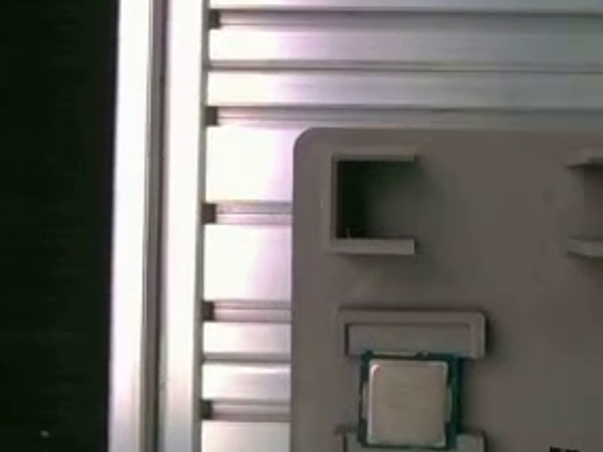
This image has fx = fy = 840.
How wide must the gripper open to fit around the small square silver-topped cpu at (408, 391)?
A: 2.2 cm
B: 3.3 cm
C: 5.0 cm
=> B
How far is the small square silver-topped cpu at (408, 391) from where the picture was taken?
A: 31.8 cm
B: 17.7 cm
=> A
